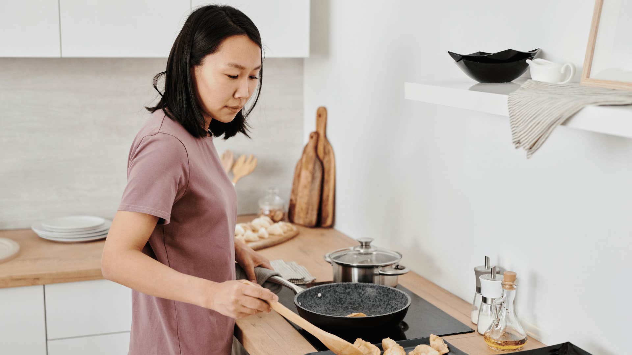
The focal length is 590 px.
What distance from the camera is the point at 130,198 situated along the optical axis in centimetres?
104

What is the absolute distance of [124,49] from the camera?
79.7 inches

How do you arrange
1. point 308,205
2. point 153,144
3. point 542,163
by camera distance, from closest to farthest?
point 153,144 < point 542,163 < point 308,205

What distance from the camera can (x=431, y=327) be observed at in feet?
4.73

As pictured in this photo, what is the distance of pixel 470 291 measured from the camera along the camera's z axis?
1.60m

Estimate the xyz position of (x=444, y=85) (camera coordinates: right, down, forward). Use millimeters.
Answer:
(261, -186, 1203)

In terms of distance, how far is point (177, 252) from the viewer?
1.24 m

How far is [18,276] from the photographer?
1.79 m

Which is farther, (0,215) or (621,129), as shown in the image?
(0,215)

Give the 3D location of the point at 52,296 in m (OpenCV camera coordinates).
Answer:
(-0.82, 0.37, 1.86)

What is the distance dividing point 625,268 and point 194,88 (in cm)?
93

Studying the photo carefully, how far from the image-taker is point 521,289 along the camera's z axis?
1.42 m

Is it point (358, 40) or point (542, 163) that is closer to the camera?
point (542, 163)

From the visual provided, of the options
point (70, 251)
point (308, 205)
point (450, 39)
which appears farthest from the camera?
point (308, 205)

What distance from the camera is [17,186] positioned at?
2.27 meters

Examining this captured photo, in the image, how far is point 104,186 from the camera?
2375 millimetres

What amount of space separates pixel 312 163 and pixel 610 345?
142 centimetres

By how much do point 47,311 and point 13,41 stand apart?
0.87 metres

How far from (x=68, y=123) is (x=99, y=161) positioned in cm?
19

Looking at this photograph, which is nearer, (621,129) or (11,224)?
(621,129)

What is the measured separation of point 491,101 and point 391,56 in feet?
2.96

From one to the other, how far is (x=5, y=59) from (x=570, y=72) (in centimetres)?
196

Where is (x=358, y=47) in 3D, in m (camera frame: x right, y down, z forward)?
(0.15, -0.46, 2.12)
